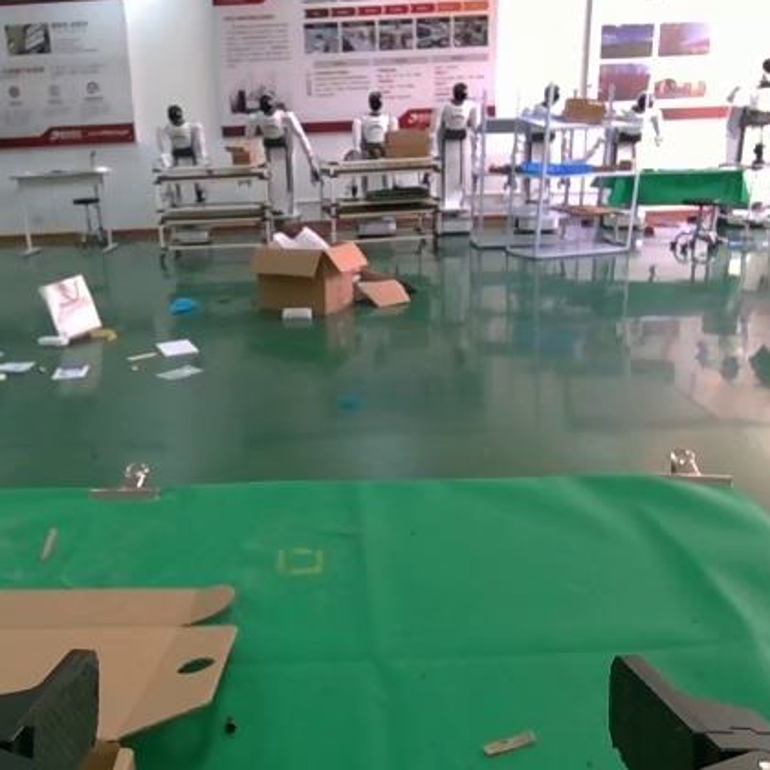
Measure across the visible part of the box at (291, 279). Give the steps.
Physical size ≈ 57.6 cm
Opposite edges: (257, 279), (352, 279)
Size in the image = 352 - 257 = 95 px
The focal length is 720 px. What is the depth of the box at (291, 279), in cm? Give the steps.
Distance from the camera = focal length * physical size / size in the image = 720 * 57.6 / 95 = 436.5 cm
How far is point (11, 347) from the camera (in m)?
3.98
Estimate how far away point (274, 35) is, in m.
6.66
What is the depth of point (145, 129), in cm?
681.1
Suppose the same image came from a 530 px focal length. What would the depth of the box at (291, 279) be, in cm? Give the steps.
Distance from the camera = focal length * physical size / size in the image = 530 * 57.6 / 95 = 321.3 cm
